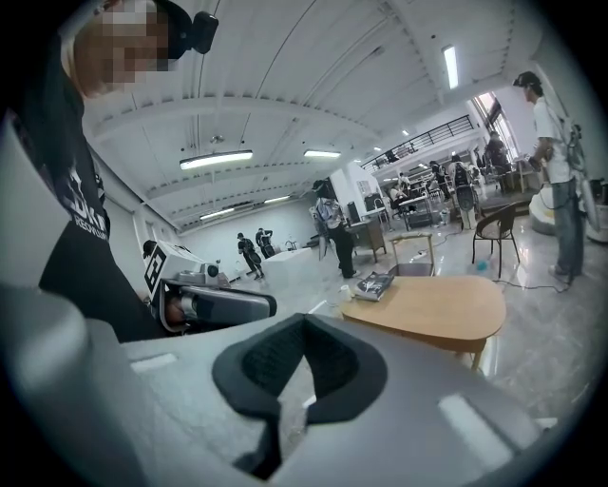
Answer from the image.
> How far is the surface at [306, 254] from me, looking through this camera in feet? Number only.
10.5
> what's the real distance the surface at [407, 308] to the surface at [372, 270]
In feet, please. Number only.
5.5
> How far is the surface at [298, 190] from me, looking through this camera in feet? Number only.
16.7
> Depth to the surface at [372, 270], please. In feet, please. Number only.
7.3
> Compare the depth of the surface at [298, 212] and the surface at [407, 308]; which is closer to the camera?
surface at [407, 308]
